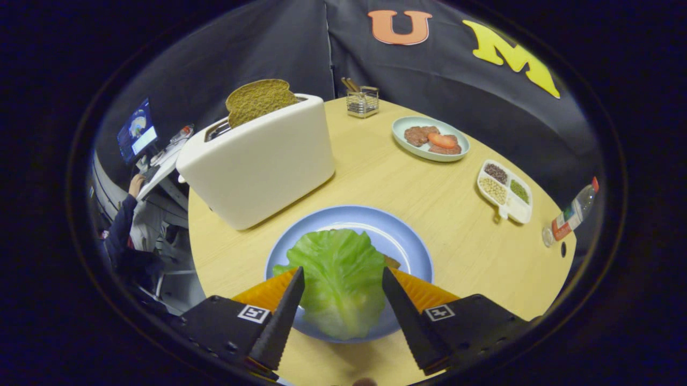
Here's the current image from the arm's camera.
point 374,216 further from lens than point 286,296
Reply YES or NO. YES
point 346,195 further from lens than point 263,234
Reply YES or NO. YES
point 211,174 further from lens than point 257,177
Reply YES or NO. NO
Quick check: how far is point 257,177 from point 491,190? 16.1 inches
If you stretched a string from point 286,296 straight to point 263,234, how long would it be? 7.3 inches
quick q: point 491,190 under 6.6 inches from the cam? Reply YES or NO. NO
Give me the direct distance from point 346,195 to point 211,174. 8.4 inches
